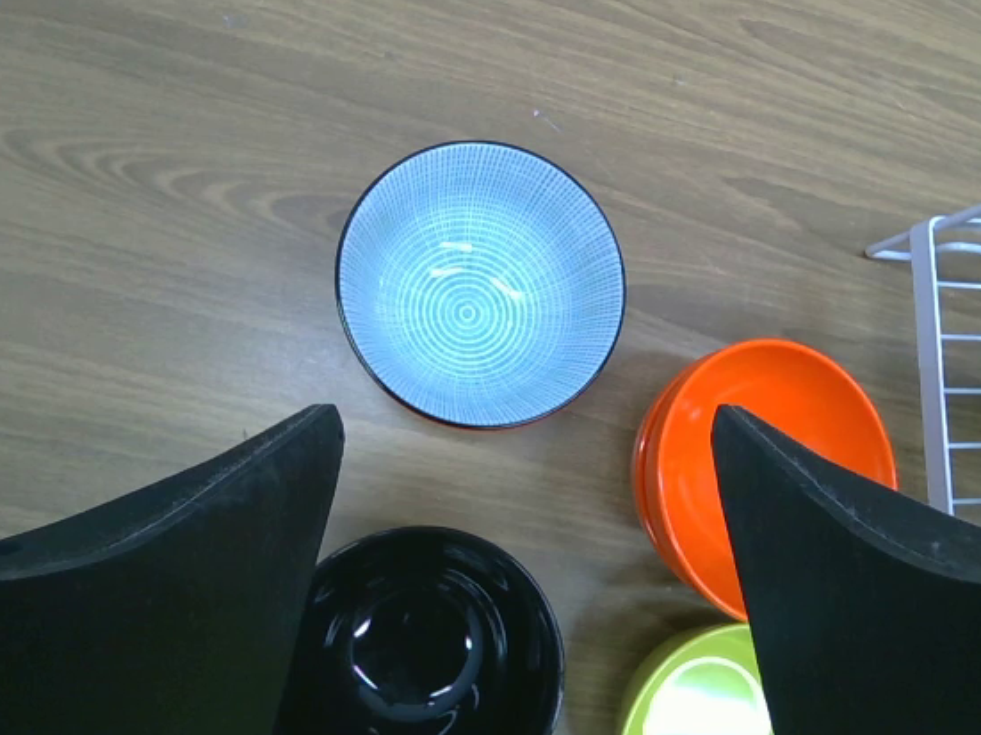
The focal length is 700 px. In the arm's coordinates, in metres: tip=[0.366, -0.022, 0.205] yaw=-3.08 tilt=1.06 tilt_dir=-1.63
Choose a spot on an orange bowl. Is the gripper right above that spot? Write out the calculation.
Orange bowl: pixel (777, 379)
Spot straight below the gripper: (460, 444)
Gap right in the image ≈ 0.130 m
Gap up in the image ≈ 0.026 m
Image right, in the arm's axes = (cos(yaw), sin(yaw)) = (cos(-3.08), sin(-3.08)) = (-0.998, -0.062)
Image up, in the arm's axes = (-sin(yaw), cos(yaw)) = (0.062, -0.998)
Move = gap right * image right + gap up * image up = 0.130 * (-0.998, -0.062) + 0.026 * (0.062, -0.998) = (-0.128, -0.034) m
Target = tip + move = (0.366, -0.022) + (-0.128, -0.034) = (0.238, -0.056) m
Length of the move = sqrt((-0.128)^2 + (-0.034)^2) = 0.132 m
Lined up (within 0.02 m)? 0.132 >= 0.02, so no
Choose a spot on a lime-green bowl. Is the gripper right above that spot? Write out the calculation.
Lime-green bowl: pixel (695, 696)
Spot straight below the gripper: (460, 444)
Gap right in the image ≈ 0.111 m
Gap up in the image ≈ -0.117 m
Image right, in the arm's axes = (cos(yaw), sin(yaw)) = (cos(-3.08), sin(-3.08)) = (-0.998, -0.062)
Image up, in the arm's axes = (-sin(yaw), cos(yaw)) = (0.062, -0.998)
Move = gap right * image right + gap up * image up = 0.111 * (-0.998, -0.062) + (-0.117) * (0.062, -0.998) = (-0.118, 0.110) m
Target = tip + move = (0.366, -0.022) + (-0.118, 0.110) = (0.248, 0.088) m
Length of the move = sqrt((-0.118)^2 + 0.110^2) = 0.161 m
Lined up (within 0.02 m)? 0.161 >= 0.02, so no
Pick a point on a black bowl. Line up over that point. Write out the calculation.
Black bowl: pixel (429, 643)
Spot straight below the gripper: (460, 444)
Gap right in the image ≈ -0.013 m
Gap up in the image ≈ -0.084 m
Image right, in the arm's axes = (cos(yaw), sin(yaw)) = (cos(-3.08), sin(-3.08)) = (-0.998, -0.062)
Image up, in the arm's axes = (-sin(yaw), cos(yaw)) = (0.062, -0.998)
Move = gap right * image right + gap up * image up = -0.013 * (-0.998, -0.062) + (-0.084) * (0.062, -0.998) = (0.008, 0.085) m
Target = tip + move = (0.366, -0.022) + (0.008, 0.085) = (0.374, 0.063) m
Length of the move = sqrt(0.008^2 + 0.085^2) = 0.085 m
Lined up before moving (within 0.02 m)? 0.085 >= 0.02, so no
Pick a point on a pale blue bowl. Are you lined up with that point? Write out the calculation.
Pale blue bowl: pixel (481, 274)
Spot straight below the gripper: (460, 444)
Gap right in the image ≈ 0.004 m
Gap up in the image ≈ 0.072 m
Image right, in the arm's axes = (cos(yaw), sin(yaw)) = (cos(-3.08), sin(-3.08)) = (-0.998, -0.062)
Image up, in the arm's axes = (-sin(yaw), cos(yaw)) = (0.062, -0.998)
Move = gap right * image right + gap up * image up = 0.004 * (-0.998, -0.062) + 0.072 * (0.062, -0.998) = (0.000, -0.072) m
Target = tip + move = (0.366, -0.022) + (0.000, -0.072) = (0.366, -0.094) m
Length of the move = sqrt(0.000^2 + (-0.072)^2) = 0.072 m
Lined up (within 0.02 m)? 0.072 >= 0.02, so no
